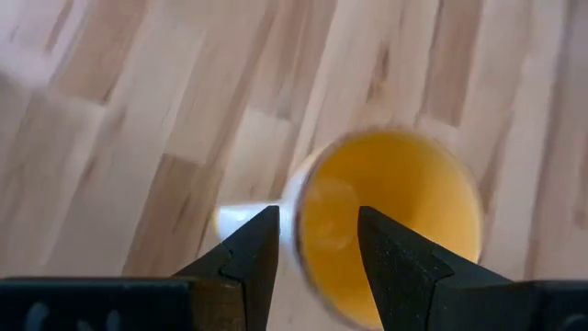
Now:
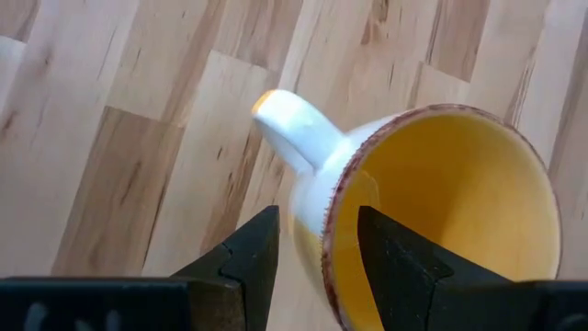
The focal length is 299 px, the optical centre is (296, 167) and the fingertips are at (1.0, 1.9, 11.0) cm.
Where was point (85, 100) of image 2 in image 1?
[148, 148]
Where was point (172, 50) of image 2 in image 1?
[215, 107]
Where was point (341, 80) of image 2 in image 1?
[350, 130]
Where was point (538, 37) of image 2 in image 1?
[517, 88]
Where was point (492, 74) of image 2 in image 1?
[479, 120]
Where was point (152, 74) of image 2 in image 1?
[200, 127]
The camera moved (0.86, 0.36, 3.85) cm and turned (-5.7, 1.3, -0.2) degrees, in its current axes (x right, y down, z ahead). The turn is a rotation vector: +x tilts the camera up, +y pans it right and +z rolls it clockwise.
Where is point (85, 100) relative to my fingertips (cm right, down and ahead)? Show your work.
Same point in image 1: (148, 148)
Lens distortion: small
With the camera's turn undone = (148, 148) rotated by (5.7, -1.3, 0.2) degrees = (138, 117)
Disparity in x = 138 - 85 = 53 px
Pixels from centre = 138 - 296 = -158 px
Depth = (focal length * move right - pixels from centre * move ahead) / disparity = (299 * 0.86 - (-158) * 3.85) / 53 = (257.14 - (-608.3)) / 53 = 865.44 / 53 = 16.3 cm
Right of the camera = (x - centre x) * depth / focal length = (85 - 296) * 16.3 / 299 = -11.5 cm
Down from the camera = (y - centre y) * depth / focal length = (100 - 167) * 16.3 / 299 = -3.7 cm
From the fingertips = (right, down, depth) - fingertips = (-11.5, -3.7, 16.3) - (1.0, 1.9, 11.0) = (-12.5, -5.6, 5.3) cm
Between the fingers? no
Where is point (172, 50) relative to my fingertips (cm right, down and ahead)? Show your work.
Same point in image 1: (215, 107)
Lens distortion: small
With the camera's turn undone = (215, 107) rotated by (5.7, -1.3, 0.2) degrees = (206, 75)
Disparity in x = 206 - 172 = 34 px
Pixels from centre = 206 - 296 = -90 px
Depth = (focal length * move right - pixels from centre * move ahead) / disparity = (299 * 0.86 - (-90) * 3.85) / 34 = (257.14 - (-346.5)) / 34 = 603.64 / 34 = 17.8 cm
Right of the camera ~ -7.4 cm
Down from the camera ~ -7.1 cm
From the fingertips = (right, down, depth) - fingertips = (-7.4, -7.1, 17.8) - (1.0, 1.9, 11.0) = (-8.4, -9.0, 6.8) cm
Between the fingers? no
